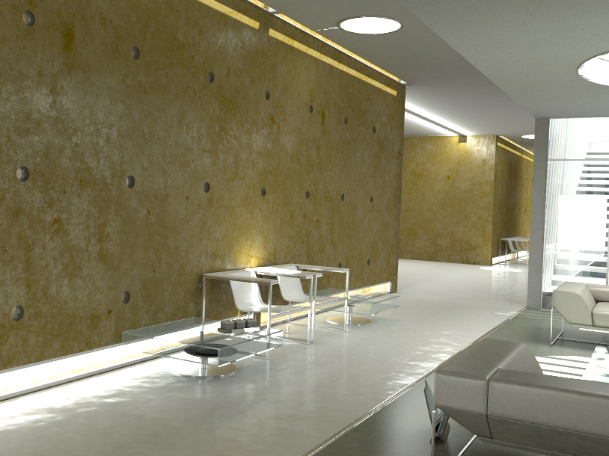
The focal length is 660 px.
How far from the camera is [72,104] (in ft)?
14.9

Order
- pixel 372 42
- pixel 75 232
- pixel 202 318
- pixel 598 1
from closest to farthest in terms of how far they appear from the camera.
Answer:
pixel 598 1
pixel 75 232
pixel 202 318
pixel 372 42

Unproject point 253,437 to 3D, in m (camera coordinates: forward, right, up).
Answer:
(3.77, -0.29, -1.18)

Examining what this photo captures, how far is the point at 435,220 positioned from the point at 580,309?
10.9 meters

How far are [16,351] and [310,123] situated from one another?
4454 millimetres

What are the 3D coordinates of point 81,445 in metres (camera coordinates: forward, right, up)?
(3.52, -1.18, -1.15)

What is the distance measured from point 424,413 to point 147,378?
6.57 feet

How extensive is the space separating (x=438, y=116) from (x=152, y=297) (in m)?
9.76

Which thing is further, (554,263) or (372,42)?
(554,263)

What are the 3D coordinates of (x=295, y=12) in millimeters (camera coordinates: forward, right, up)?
(6751, -88, 2214)

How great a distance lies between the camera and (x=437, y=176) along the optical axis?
1743cm

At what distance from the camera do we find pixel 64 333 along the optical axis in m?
4.61

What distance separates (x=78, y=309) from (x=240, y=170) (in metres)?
2.32

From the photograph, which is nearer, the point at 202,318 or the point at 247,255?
the point at 202,318

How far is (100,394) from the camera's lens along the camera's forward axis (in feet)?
14.6

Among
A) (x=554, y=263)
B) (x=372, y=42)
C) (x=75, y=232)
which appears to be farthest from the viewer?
(x=554, y=263)

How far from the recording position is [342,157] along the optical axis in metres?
8.58

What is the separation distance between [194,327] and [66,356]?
3.50 ft

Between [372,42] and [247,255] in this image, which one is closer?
[247,255]

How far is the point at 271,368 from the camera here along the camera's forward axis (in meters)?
5.35

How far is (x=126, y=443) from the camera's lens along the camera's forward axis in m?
3.58

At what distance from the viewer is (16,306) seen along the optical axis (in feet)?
13.9

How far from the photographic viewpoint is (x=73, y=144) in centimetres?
458
